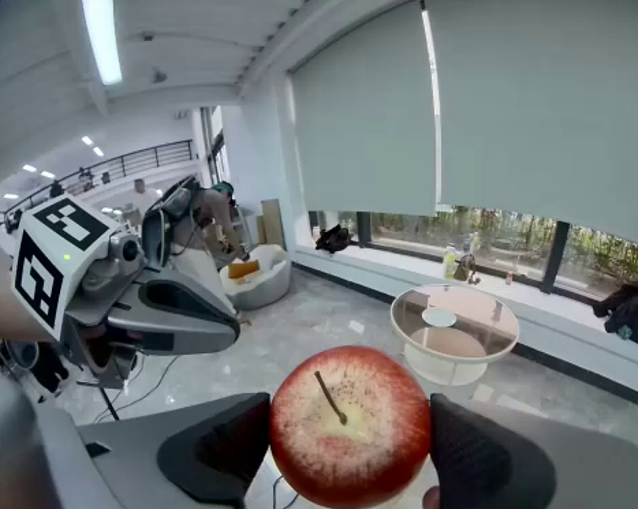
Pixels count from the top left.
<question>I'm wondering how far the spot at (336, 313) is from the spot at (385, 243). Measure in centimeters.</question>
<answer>98.6</answer>
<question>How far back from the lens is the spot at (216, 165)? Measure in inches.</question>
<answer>255.0</answer>
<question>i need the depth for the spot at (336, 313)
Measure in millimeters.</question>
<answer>2028</answer>
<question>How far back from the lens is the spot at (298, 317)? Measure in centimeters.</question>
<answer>206.2</answer>
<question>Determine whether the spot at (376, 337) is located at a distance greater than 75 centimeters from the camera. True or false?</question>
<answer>True.</answer>
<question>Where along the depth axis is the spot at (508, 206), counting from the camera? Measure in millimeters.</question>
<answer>1140</answer>
